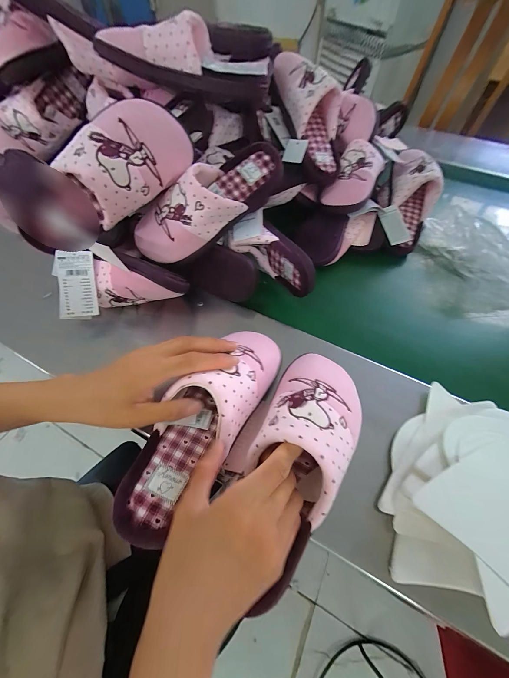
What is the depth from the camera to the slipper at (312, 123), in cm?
47.8
